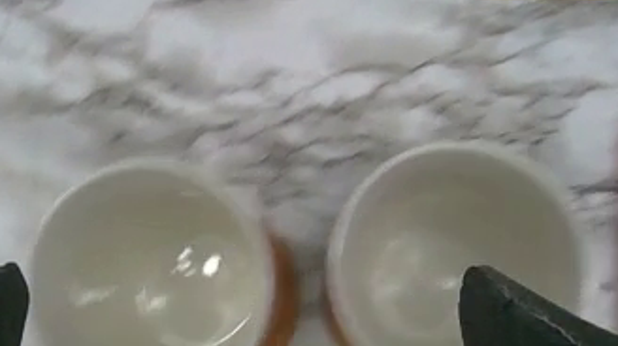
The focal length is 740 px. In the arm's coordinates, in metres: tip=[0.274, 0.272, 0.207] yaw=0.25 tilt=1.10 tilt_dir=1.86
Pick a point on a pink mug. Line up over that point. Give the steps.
Pink mug: at (164, 305)
Going straight down, the gripper lands at: (298, 326)
Gap right in the picture ≈ -0.062 m
Gap up in the picture ≈ 0.011 m
Picture right, in the arm's axes = (cos(yaw), sin(yaw)) = (cos(0.25), sin(0.25)) = (0.969, 0.247)
Picture up, in the arm's axes = (-sin(yaw), cos(yaw)) = (-0.247, 0.969)
Move = gap right · picture right + gap up · picture up = -0.062 · (0.969, 0.247) + 0.011 · (-0.247, 0.969) = (-0.063, -0.005) m
Goal = tip + move = (0.274, 0.272) + (-0.063, -0.005) = (0.211, 0.267) m
Length of the move = √((-0.063)² + (-0.005)²) = 0.063 m
Lined up to begin with (within 0.02 m)? 0.063 ≥ 0.02, so no
